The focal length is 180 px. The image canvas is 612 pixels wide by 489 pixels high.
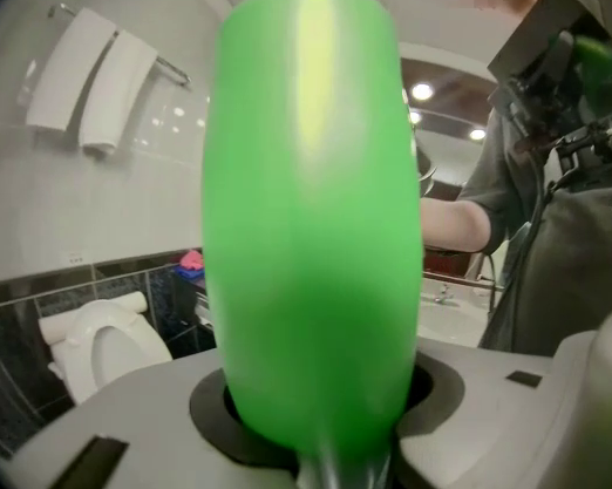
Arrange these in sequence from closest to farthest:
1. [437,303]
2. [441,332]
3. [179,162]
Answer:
[441,332]
[179,162]
[437,303]

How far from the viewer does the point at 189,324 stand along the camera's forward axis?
87.3cm

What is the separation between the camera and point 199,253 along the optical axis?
856 millimetres

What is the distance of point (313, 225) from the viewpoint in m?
0.042

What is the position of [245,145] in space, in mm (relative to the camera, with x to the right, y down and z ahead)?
(-17, -27, 44)

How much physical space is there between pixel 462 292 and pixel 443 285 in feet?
0.511

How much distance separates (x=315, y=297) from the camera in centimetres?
4.3

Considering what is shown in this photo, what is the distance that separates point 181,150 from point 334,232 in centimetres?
93.6

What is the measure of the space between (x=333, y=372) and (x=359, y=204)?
0.159 ft

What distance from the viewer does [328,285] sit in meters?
0.043

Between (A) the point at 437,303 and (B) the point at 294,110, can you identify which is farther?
(A) the point at 437,303

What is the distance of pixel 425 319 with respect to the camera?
0.656 metres

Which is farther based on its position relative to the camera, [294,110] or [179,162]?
[179,162]

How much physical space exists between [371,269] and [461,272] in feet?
4.675

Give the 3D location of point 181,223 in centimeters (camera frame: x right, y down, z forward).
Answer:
(-60.0, -9.6, 76.0)

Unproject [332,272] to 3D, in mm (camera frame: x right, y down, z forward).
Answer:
(6, 7, 43)

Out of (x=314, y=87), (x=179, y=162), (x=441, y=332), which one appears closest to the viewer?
(x=314, y=87)

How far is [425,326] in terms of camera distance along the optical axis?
61.1 cm

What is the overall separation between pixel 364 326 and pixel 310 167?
1.78 inches

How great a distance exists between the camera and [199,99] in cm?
62.8

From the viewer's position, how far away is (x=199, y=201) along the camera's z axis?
83.4 cm

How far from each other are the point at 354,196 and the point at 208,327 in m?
0.896

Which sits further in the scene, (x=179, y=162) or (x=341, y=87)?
(x=179, y=162)
